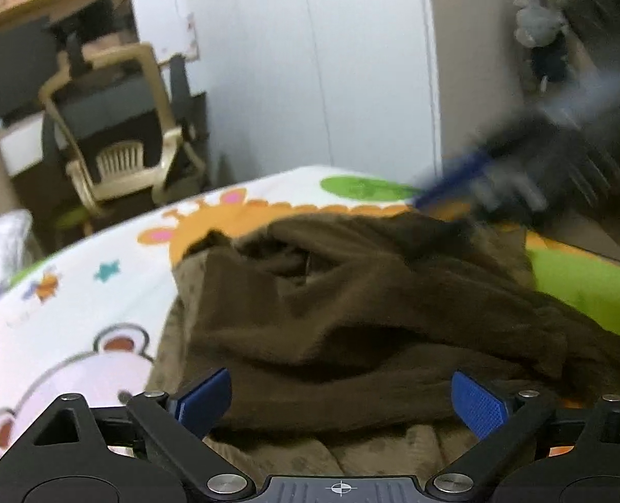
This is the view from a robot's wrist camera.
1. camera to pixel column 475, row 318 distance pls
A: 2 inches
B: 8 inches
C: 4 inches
B
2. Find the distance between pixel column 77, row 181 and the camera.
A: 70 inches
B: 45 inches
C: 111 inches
B
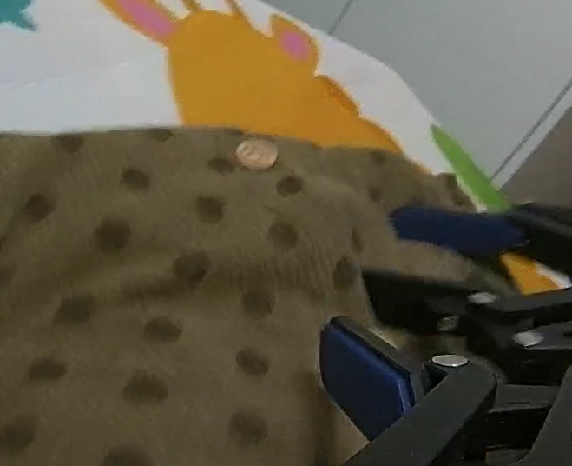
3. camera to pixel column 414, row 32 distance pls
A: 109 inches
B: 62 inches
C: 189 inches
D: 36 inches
D
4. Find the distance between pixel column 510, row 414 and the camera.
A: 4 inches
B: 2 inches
A
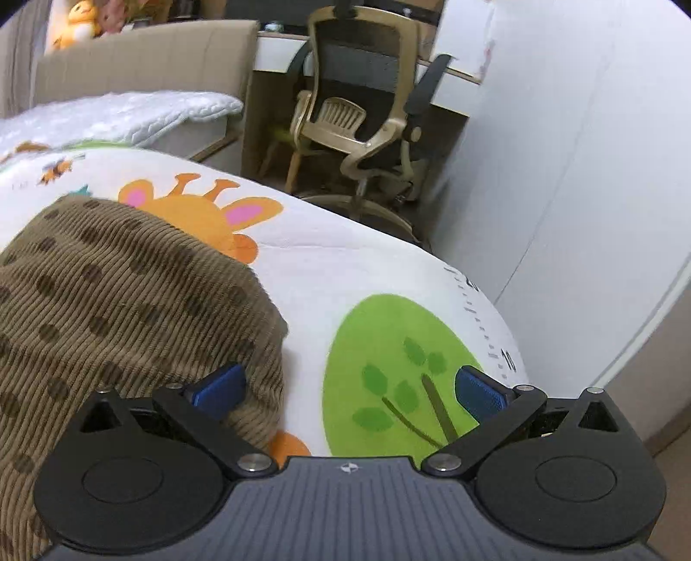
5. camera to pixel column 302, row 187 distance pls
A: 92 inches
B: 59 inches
B
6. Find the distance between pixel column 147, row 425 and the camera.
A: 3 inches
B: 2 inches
A
